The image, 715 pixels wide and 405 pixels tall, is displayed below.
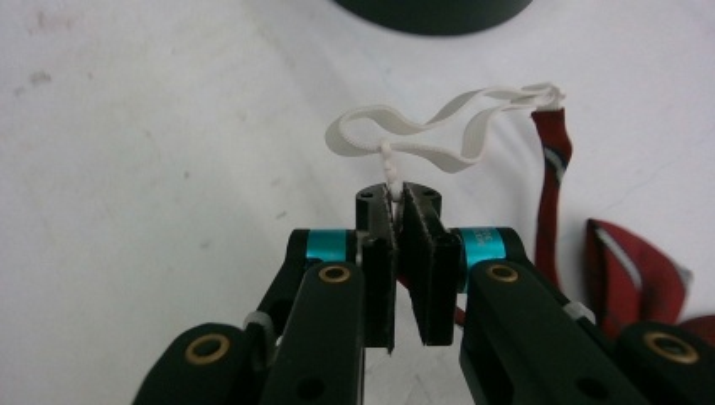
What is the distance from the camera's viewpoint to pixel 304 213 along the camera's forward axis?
158 mm

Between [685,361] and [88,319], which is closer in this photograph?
[685,361]

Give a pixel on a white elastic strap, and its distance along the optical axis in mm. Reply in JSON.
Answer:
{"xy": [422, 134], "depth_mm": 173}

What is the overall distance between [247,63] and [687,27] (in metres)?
0.247

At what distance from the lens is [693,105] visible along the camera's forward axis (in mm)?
193

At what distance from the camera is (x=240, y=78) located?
0.574ft

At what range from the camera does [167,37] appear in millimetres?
178

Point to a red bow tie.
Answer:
(629, 267)

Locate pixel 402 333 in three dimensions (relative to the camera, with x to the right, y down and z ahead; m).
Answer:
(0.018, 0.052, 0.146)

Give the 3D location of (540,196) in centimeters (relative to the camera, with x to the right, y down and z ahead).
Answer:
(8.5, -0.2, 17.0)

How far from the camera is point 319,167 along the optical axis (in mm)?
165

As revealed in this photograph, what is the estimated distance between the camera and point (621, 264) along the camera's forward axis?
155 mm

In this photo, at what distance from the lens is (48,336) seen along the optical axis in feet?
0.445

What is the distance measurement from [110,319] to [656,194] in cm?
24.7

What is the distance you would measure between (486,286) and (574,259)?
121mm

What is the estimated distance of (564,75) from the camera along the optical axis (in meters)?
0.192

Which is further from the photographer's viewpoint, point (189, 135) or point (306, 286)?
point (189, 135)

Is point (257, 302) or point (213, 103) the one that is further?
point (213, 103)

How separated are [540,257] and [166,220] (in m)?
0.161
